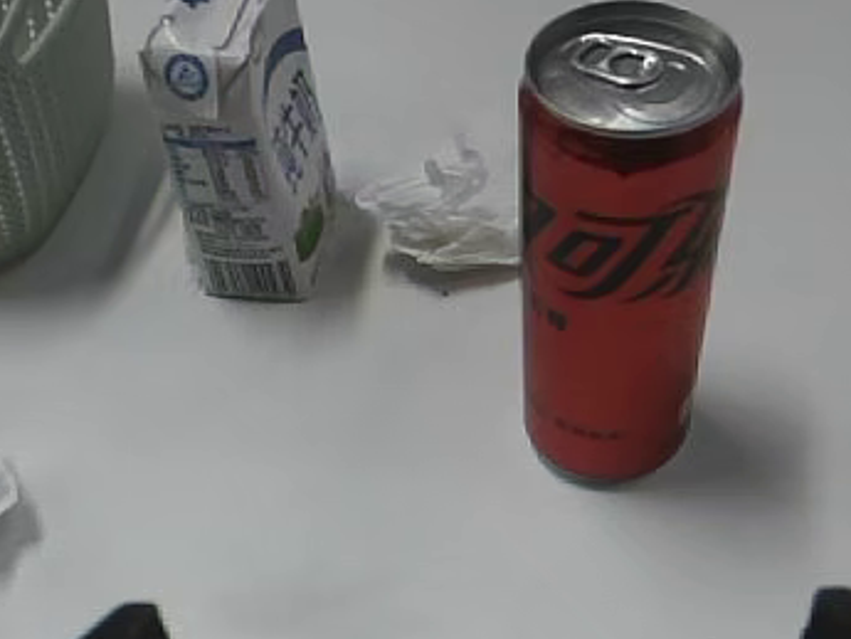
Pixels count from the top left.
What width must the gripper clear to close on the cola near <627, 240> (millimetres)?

55 mm

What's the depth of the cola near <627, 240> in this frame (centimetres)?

31.3 cm from the camera.

